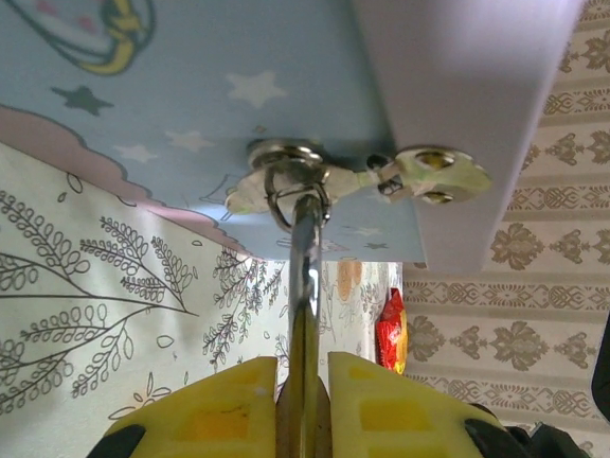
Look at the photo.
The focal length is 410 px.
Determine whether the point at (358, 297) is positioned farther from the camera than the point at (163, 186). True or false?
True
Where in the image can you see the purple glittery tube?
This photo doesn't show any purple glittery tube.
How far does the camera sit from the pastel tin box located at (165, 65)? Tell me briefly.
43 millimetres or so.
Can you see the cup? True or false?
False
